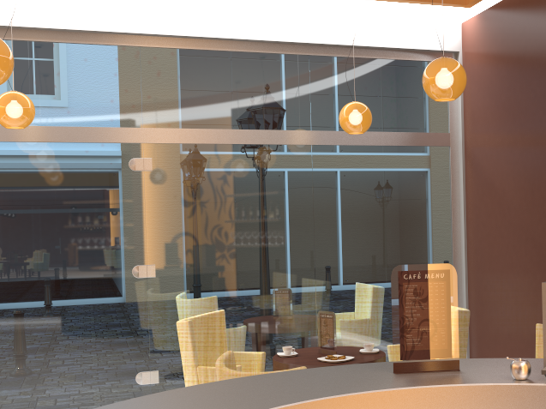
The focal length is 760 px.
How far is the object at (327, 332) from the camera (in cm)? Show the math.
Endpoints: (326, 311), (326, 348)
True size ≈ 29.3 cm
Size in pixels = 348 - 311 = 37 px
Depth = focal length * true size / size in pixels = 760 * 29.3 / 37 = 601.8 cm
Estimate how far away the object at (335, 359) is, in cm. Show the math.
Endpoints: (317, 359), (353, 358)
True size ≈ 27.4 cm
Size in pixels = sqrt((353 - 317)^2 + (359 - 358)^2) = 36 px
Depth = focal length * true size / size in pixels = 760 * 27.4 / 36 = 578.4 cm
